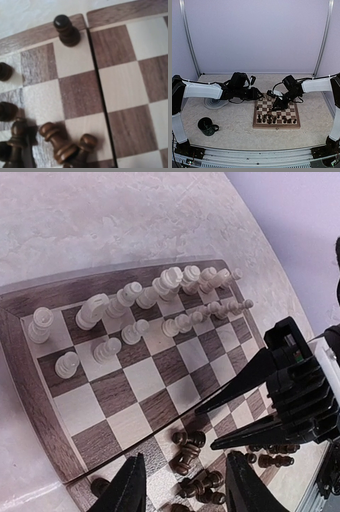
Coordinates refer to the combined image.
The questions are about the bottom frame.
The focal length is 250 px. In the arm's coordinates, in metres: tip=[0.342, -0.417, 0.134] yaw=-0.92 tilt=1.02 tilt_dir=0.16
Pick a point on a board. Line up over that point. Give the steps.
Board: at (31, 362)
Spot straight below the gripper: (104, 453)
Error right in the picture ≈ -0.061 m
Error up in the picture ≈ 0.059 m
Picture right, in the arm's axes = (cos(yaw), sin(yaw)) = (cos(-0.92), sin(-0.92)) = (0.606, -0.796)
Picture up, in the arm's axes = (-sin(yaw), cos(yaw)) = (0.796, 0.606)
Move = error right * picture right + error up * picture up = -0.061 * (0.606, -0.796) + 0.059 * (0.796, 0.606) = (0.010, 0.084) m
New position = tip + move = (0.342, -0.417) + (0.010, 0.084) = (0.352, -0.333) m
Length of the move = sqrt(0.010^2 + 0.084^2) = 0.085 m
Lined up before the move (within 0.02 m)? 0.085 >= 0.02, so no
